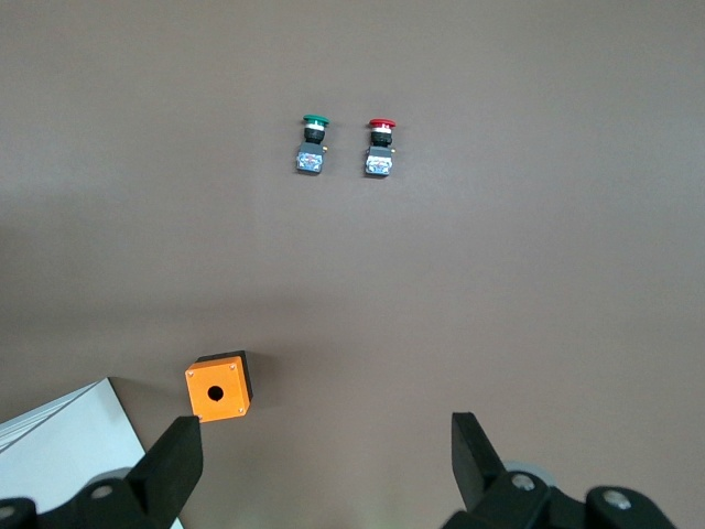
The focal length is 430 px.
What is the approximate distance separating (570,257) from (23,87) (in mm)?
847

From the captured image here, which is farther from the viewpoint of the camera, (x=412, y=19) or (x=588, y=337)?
(x=588, y=337)

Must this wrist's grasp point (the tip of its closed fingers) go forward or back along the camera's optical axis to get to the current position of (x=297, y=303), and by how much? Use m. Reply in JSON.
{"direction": "forward", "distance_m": 0.491}

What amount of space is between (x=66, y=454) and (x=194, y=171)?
1.306ft

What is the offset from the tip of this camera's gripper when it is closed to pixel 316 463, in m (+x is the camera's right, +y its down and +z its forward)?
(-0.051, 0.258, 0.521)

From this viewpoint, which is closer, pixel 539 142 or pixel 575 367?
pixel 539 142

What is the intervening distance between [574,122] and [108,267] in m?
0.739

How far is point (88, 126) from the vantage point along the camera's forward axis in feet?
1.999

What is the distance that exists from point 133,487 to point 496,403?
667 mm

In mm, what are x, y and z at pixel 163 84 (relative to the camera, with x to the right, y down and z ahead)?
(-276, -263, 610)

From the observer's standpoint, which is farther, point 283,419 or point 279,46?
point 283,419

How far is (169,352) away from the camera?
649mm

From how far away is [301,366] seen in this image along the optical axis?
0.666 m

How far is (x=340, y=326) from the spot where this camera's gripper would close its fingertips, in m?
0.501

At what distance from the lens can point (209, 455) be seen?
672mm

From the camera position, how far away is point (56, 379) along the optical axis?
0.642m

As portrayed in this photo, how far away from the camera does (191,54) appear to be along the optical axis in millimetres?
608

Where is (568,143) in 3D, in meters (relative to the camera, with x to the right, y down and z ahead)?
(0.330, -0.189, 0.654)

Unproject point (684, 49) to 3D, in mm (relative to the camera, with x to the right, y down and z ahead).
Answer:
(503, -332, 647)

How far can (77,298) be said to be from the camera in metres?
0.633

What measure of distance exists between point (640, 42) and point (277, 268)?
2.135ft

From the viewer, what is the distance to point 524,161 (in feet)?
2.142

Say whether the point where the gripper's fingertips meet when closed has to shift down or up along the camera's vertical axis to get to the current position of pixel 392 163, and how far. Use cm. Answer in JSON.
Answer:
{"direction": "up", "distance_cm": 21.4}

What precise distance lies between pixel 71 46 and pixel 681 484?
3.887ft

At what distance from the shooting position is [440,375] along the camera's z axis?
0.680 meters
